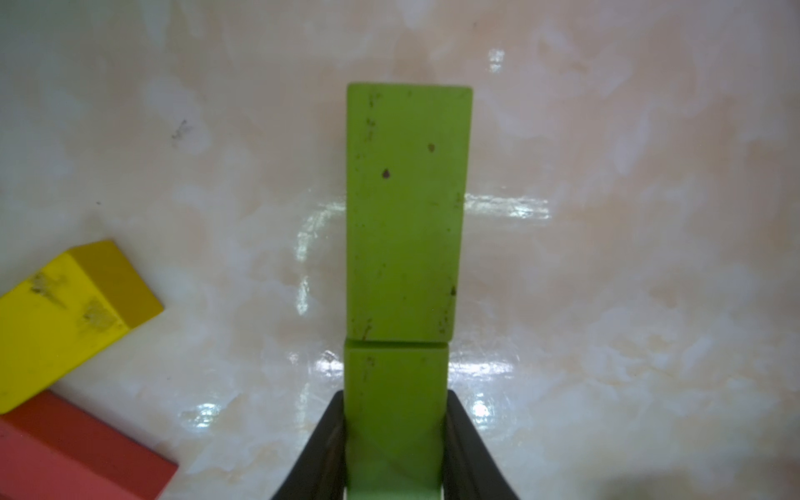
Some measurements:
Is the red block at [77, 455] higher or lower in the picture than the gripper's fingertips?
Lower
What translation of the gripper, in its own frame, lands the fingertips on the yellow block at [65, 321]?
Left by 10.8cm, then up by 2.6cm, then forward by 0.9cm
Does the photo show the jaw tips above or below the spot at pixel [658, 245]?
Below
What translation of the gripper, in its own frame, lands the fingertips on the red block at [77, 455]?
Left by 11.8cm, then down by 2.5cm, then back by 0.3cm
